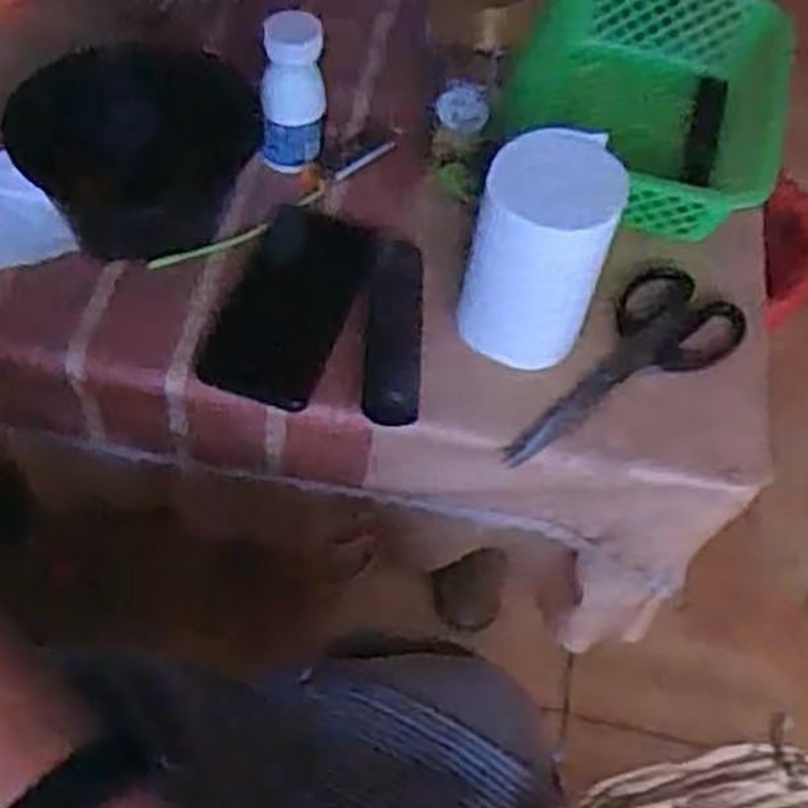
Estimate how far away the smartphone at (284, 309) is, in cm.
69.5
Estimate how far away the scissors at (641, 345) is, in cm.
67.2
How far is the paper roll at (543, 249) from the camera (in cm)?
64.5
